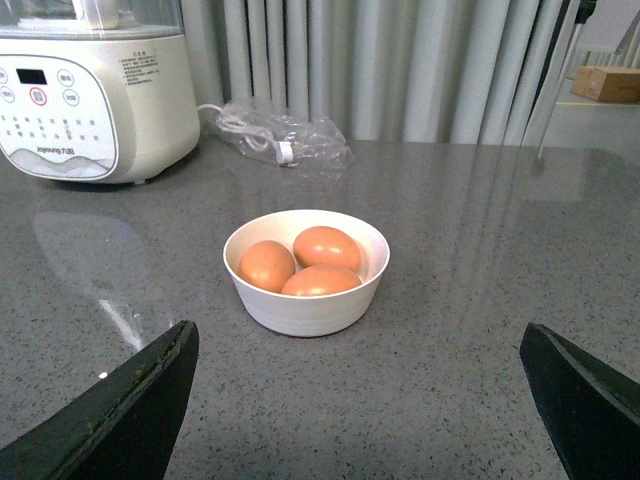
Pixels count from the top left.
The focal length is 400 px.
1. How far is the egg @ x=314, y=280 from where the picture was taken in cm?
25.9 cm
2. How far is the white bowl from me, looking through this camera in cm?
25.2 cm
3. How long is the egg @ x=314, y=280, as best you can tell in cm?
4.9 cm
